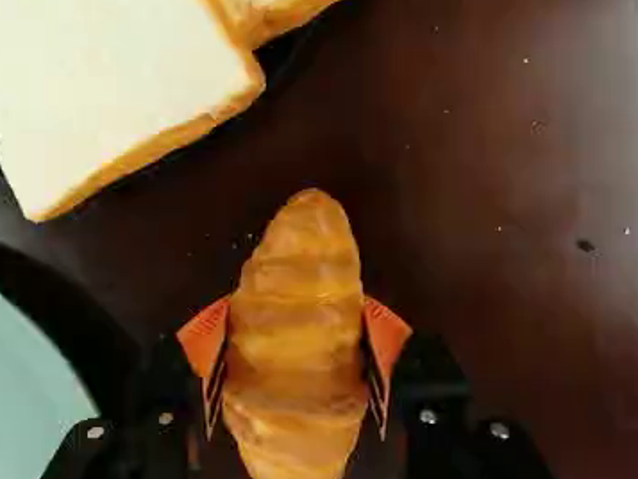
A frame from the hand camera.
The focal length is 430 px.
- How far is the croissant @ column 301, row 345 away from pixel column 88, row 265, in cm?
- 11.8 centimetres.
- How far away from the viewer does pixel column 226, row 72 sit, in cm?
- 14.0 centimetres.
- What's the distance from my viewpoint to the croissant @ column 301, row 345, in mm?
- 158 millimetres.
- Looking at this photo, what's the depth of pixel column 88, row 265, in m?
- 0.202 metres.
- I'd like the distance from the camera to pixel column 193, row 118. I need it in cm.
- 14.5 centimetres.
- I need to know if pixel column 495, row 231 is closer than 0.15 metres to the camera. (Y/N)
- N.
